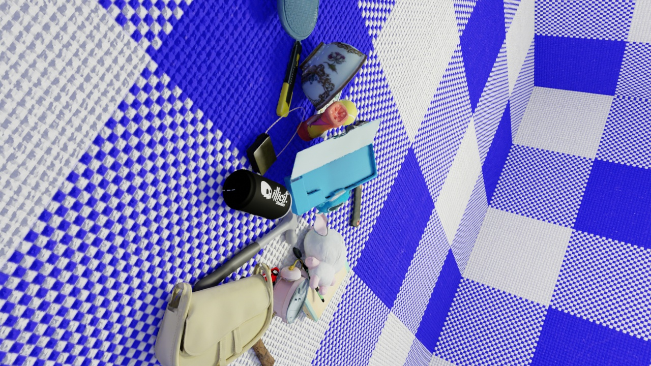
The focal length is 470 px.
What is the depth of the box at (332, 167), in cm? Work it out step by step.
Edge pixels: (380, 119), (294, 213)
Actual size parallel to the image plane ~ 28.6 cm
Apparent size = sqrt((380 - 294)**2 + (213 - 119)**2) = 127 px
Distance = focal length * actual size / apparent size = 470 * 28.6 / 127 = 105.8 cm
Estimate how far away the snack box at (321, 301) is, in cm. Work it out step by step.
Edge pixels: (347, 262), (309, 318)
Actual size parallel to the image plane ~ 19.0 cm
Apparent size = sqrt((347 - 309)**2 + (318 - 262)**2) = 68 px
Distance = focal length * actual size / apparent size = 470 * 19.0 / 68 = 131.3 cm
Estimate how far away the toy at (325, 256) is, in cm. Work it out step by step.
Edge pixels: (328, 229), (328, 287)
Actual size parallel to the image plane ~ 14.9 cm
Apparent size = 287 - 229 = 58 px
Distance = focal length * actual size / apparent size = 470 * 14.9 / 58 = 120.7 cm
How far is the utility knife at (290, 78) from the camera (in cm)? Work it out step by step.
Edge pixels: (297, 41), (281, 117)
Actual size parallel to the image plane ~ 16.5 cm
Apparent size = sqrt((297 - 281)**2 + (117 - 41)**2) = 78 px
Distance = focal length * actual size / apparent size = 470 * 16.5 / 78 = 99.4 cm
